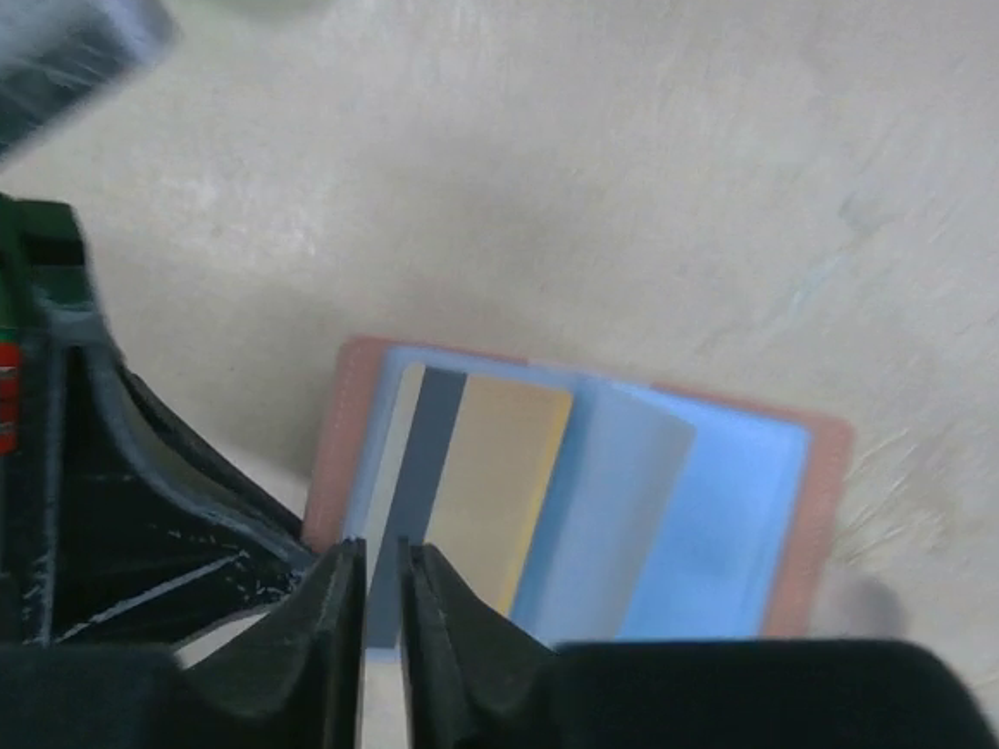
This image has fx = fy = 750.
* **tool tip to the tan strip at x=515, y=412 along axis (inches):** 2.5
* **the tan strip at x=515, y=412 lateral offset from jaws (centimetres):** right by 3.7
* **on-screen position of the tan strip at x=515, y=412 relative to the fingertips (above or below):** above
